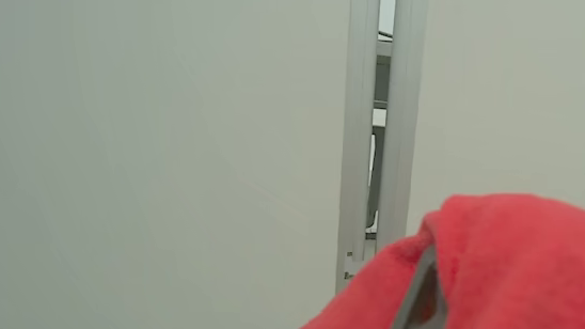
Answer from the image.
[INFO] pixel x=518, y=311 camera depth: 6.5 centimeters
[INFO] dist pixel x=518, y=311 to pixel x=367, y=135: 56.7 centimeters
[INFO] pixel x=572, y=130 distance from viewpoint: 61.6 centimeters
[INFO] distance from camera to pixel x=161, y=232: 63.2 centimeters
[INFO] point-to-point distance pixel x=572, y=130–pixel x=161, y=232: 50.8 centimeters
